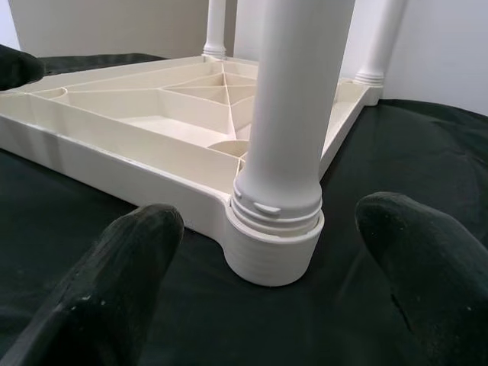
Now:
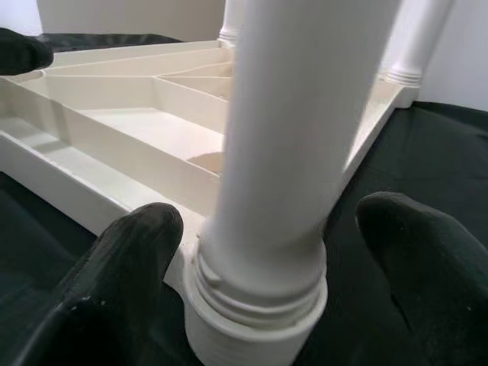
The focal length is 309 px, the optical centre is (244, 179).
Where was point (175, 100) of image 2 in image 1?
[180, 107]
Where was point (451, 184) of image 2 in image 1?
[414, 162]
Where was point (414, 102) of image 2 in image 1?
[380, 100]
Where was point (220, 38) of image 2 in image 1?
[204, 54]
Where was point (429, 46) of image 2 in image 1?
[387, 51]
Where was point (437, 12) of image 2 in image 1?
[391, 23]
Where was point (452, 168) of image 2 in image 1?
[414, 149]
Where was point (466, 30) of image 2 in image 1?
[415, 38]
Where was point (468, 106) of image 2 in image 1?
[424, 100]
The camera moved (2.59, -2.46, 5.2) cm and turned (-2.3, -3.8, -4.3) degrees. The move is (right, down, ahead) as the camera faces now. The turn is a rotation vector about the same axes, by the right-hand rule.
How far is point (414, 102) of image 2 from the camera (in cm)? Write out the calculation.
In image 1: (380, 100)
Lens distortion: small
Corrected for the turn = (380, 100) rotated by (2.3, 3.8, 4.3) degrees = (413, 96)
Shift in y = 96 - 102 = -6 px, too small to triangulate
Estimated depth: about 51.4 cm
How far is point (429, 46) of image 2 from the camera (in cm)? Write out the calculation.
In image 1: (387, 51)
Lens distortion: small
Corrected for the turn = (387, 51) rotated by (2.3, 3.8, 4.3) degrees = (426, 44)
Shift in x = 426 - 429 = -3 px, too small to triangulate
Estimated depth: about 45.8 cm
